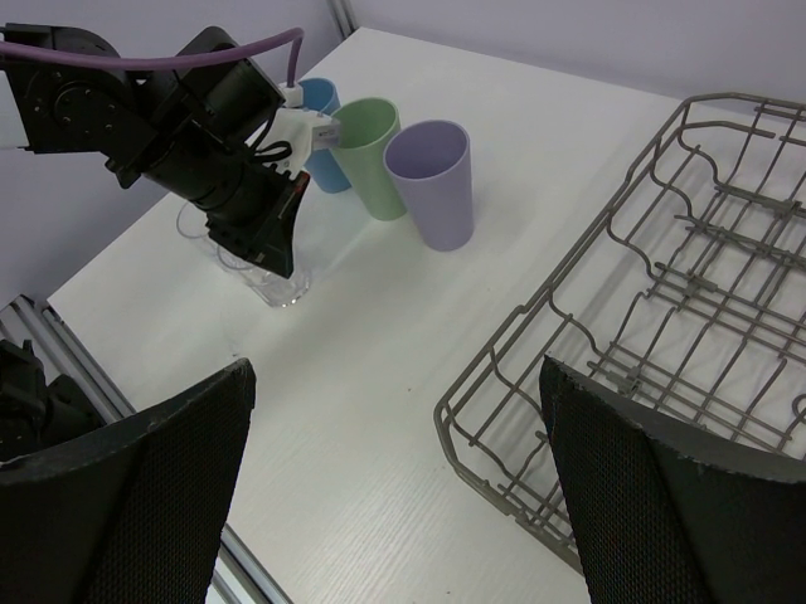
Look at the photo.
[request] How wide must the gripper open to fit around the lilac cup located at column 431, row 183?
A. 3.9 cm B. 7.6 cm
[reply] B
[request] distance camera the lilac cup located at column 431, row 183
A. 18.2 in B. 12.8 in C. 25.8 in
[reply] A
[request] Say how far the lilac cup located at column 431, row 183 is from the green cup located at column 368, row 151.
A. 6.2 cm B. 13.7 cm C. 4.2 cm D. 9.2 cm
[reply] D
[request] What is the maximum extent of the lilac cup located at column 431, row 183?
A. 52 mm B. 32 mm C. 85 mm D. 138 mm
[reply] D
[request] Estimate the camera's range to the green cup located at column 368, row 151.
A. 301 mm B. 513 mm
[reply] B
